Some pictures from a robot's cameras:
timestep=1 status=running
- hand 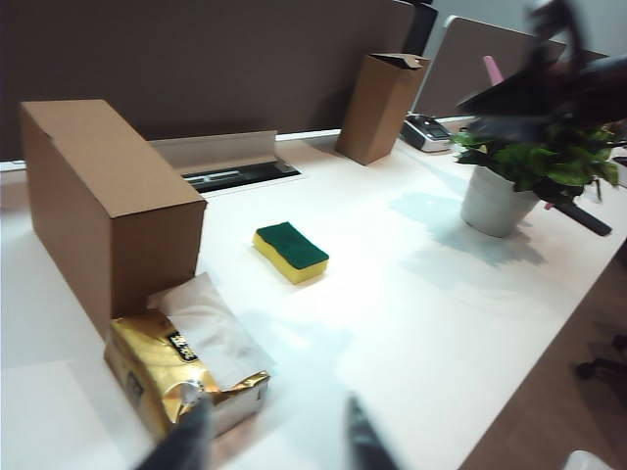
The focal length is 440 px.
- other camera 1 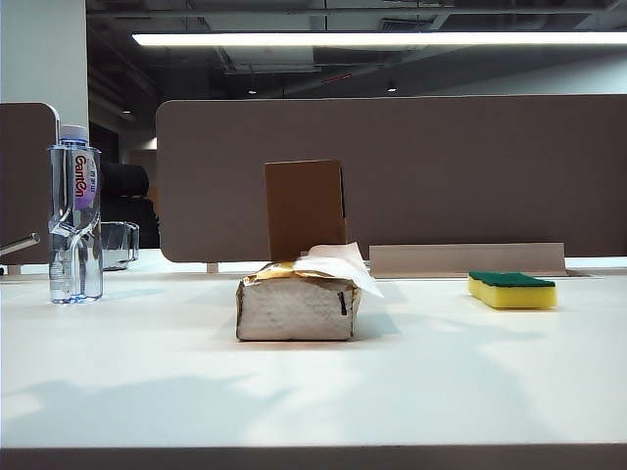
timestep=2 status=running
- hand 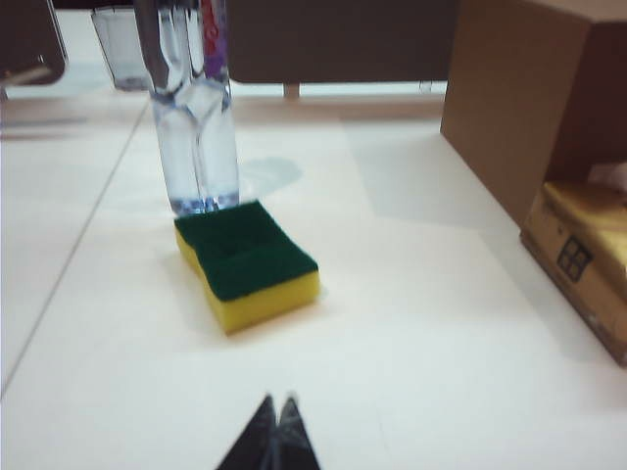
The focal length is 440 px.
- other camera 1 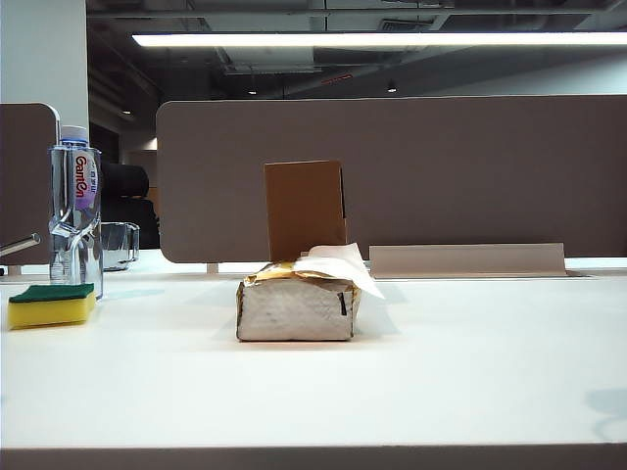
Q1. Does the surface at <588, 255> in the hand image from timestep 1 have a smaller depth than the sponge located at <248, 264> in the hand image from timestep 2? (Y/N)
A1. N

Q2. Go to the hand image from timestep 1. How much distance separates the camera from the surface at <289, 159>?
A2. approximately 100.0 cm

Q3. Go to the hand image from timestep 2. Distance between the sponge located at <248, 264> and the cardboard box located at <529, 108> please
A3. approximately 26.0 cm

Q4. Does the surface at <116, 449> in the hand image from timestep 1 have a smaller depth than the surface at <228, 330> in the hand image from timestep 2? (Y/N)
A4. N

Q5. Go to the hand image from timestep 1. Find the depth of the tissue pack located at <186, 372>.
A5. approximately 39.7 cm

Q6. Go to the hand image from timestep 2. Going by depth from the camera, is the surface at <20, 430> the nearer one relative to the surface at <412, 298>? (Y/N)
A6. Y

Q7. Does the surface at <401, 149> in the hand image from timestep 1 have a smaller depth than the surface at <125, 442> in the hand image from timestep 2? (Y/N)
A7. N

